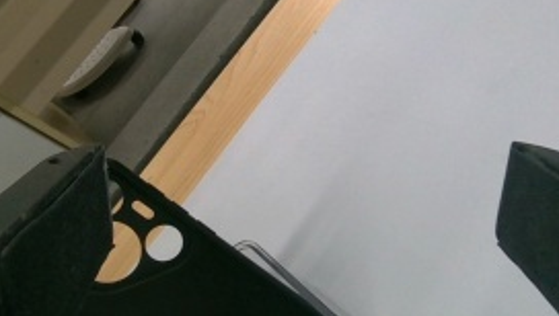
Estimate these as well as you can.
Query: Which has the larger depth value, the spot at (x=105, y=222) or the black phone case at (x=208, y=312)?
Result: the black phone case at (x=208, y=312)
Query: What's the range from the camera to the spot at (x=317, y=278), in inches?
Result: 10.8 inches
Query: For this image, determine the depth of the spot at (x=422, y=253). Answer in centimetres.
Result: 25.2 centimetres
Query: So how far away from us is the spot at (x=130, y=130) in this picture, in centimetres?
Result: 157.7 centimetres
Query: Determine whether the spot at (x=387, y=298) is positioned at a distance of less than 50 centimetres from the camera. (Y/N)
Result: Y
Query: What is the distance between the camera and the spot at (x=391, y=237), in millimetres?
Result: 265 millimetres
